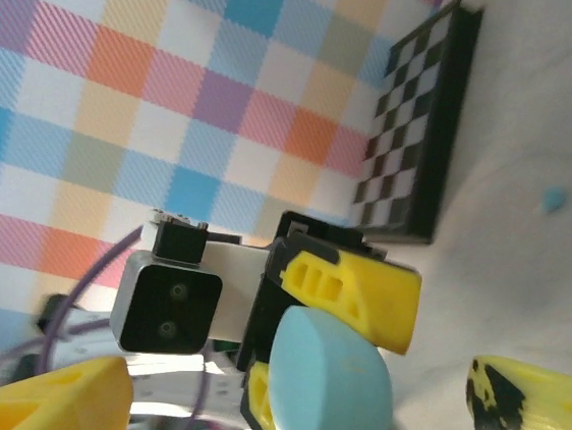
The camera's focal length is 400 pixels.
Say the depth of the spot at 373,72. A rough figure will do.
758 mm, roughly.
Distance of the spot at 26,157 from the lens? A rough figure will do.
I'd say 668 mm.
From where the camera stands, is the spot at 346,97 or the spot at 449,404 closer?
The spot at 449,404, by the look of it.
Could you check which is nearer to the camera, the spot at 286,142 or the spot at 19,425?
The nearer one is the spot at 19,425.
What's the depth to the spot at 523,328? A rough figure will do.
I'd say 369 mm.
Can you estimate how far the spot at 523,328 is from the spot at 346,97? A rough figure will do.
It's about 522 mm.
